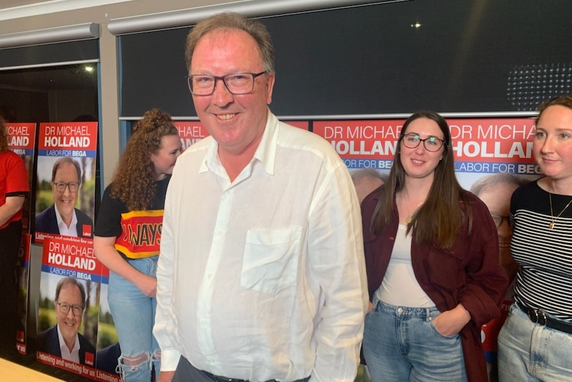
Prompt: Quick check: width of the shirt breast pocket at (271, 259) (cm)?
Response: 12.1 centimetres, roughly.

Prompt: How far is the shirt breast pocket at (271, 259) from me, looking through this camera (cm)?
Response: Depth: 101.8 centimetres.

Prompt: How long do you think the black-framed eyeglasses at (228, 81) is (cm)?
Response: I'd say 16.0 centimetres.

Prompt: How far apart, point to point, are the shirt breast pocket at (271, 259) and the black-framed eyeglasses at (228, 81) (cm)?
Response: It's about 37.0 centimetres.

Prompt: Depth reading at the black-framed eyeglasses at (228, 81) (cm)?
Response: Its depth is about 102.5 centimetres.

